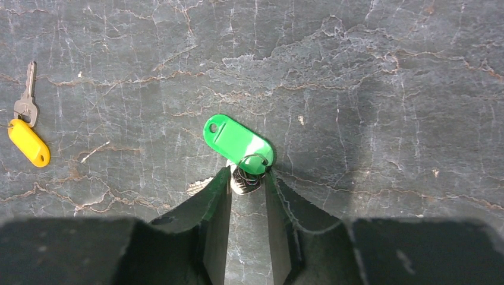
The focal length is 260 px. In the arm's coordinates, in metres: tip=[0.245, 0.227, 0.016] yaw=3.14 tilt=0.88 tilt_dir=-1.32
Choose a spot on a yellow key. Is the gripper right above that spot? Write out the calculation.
Yellow key: at (25, 139)
Spot straight below the gripper: (250, 171)
Error right in the picture ≈ -0.194 m
Error up in the picture ≈ 0.018 m
Picture right, in the arm's axes = (cos(yaw), sin(yaw)) = (cos(3.14), sin(3.14)) = (-1.000, 0.002)
Picture up, in the arm's axes = (-sin(yaw), cos(yaw)) = (-0.002, -1.000)
Move = error right · picture right + error up · picture up = -0.194 · (-1.000, 0.002) + 0.018 · (-0.002, -1.000) = (0.194, -0.018) m
Target = tip + move = (0.245, 0.227) + (0.194, -0.018) = (0.439, 0.209) m
Length of the move = √(0.194² + (-0.018)²) = 0.195 m
Lined up (within 0.02 m)? 0.195 ≥ 0.02, so no
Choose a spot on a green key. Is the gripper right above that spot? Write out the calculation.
Green key: at (240, 145)
Spot straight below the gripper: (250, 171)
Error right in the picture ≈ -0.006 m
Error up in the picture ≈ 0.016 m
Picture right, in the arm's axes = (cos(yaw), sin(yaw)) = (cos(3.14), sin(3.14)) = (-1.000, 0.002)
Picture up, in the arm's axes = (-sin(yaw), cos(yaw)) = (-0.002, -1.000)
Move = error right · picture right + error up · picture up = -0.006 · (-1.000, 0.002) + 0.016 · (-0.002, -1.000) = (0.006, -0.016) m
Target = tip + move = (0.245, 0.227) + (0.006, -0.016) = (0.251, 0.211) m
Length of the move = √(0.006² + (-0.016)²) = 0.017 m
Lined up (within 0.02 m)? 0.017 < 0.02, so yes
